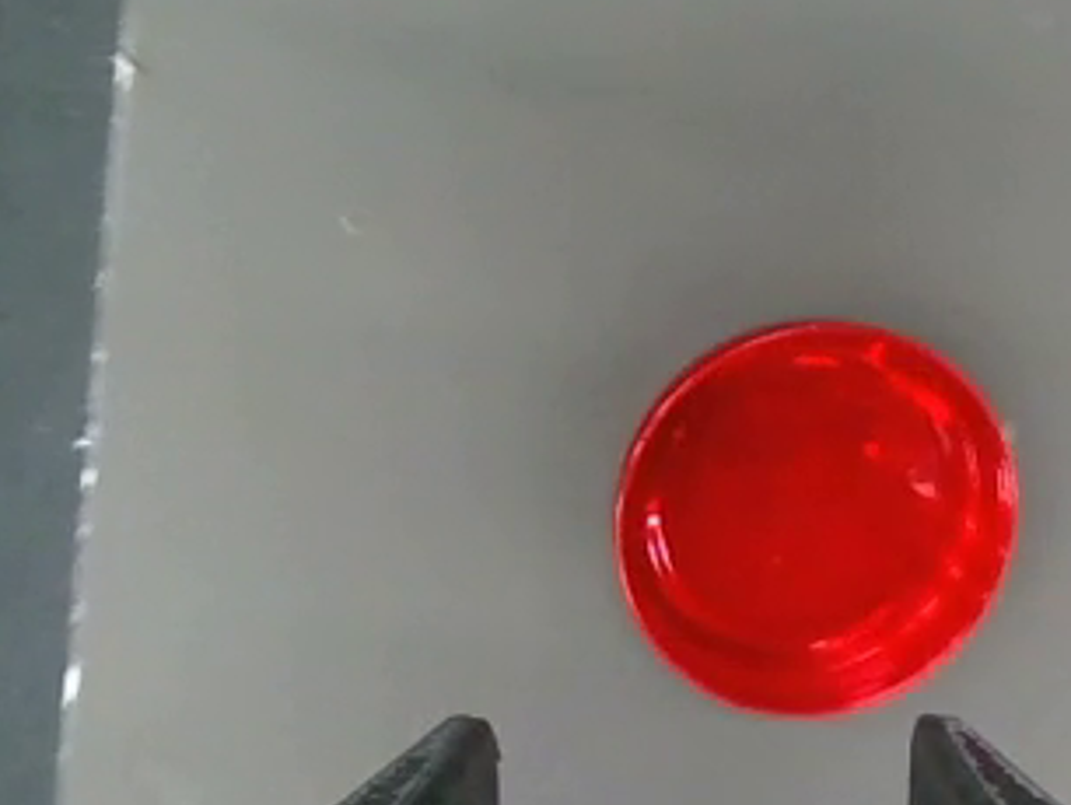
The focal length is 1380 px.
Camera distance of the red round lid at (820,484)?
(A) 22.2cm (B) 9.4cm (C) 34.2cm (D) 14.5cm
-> A
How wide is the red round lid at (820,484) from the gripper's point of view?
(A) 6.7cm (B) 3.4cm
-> A
